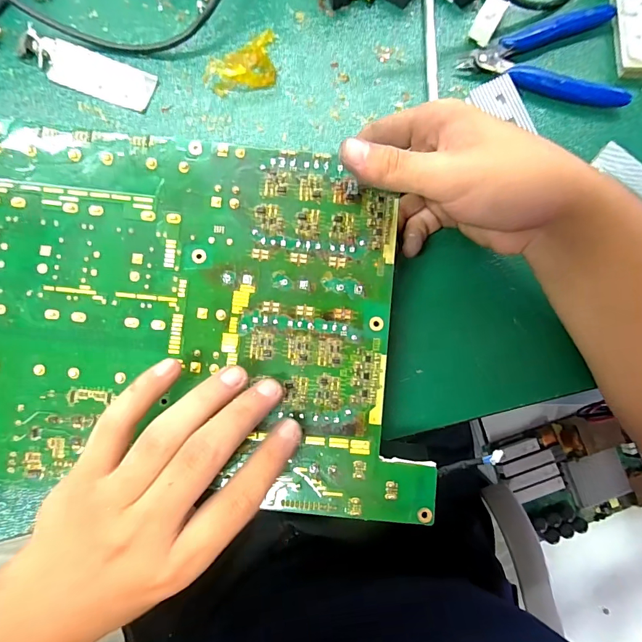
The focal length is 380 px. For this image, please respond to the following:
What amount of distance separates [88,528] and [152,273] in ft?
0.414

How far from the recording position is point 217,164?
0.226 m

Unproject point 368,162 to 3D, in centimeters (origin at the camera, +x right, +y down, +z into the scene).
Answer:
(2.5, -7.8, 19.9)

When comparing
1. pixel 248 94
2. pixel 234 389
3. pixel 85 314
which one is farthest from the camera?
pixel 248 94

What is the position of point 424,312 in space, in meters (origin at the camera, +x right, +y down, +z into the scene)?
(0.070, -0.005, 0.256)

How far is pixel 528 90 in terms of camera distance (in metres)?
0.290

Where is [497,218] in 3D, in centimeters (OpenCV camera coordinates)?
(8.9, -5.1, 19.5)

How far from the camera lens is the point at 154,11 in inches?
12.02

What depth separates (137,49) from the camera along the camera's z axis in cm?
29.8

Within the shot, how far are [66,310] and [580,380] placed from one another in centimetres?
30.7

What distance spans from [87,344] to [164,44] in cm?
22.9

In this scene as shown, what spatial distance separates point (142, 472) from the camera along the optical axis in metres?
0.156

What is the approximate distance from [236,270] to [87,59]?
0.207 metres

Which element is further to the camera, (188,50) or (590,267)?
(188,50)

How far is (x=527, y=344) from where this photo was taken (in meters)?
0.248

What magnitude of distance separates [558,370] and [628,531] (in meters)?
0.778

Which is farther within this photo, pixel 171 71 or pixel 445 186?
pixel 171 71

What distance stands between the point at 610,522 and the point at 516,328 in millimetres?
798

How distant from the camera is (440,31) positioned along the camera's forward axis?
0.304 meters

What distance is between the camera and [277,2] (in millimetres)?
309

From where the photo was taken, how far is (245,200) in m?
0.222

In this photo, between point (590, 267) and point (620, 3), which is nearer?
point (590, 267)

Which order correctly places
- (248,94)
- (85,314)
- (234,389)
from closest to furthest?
(234,389)
(85,314)
(248,94)
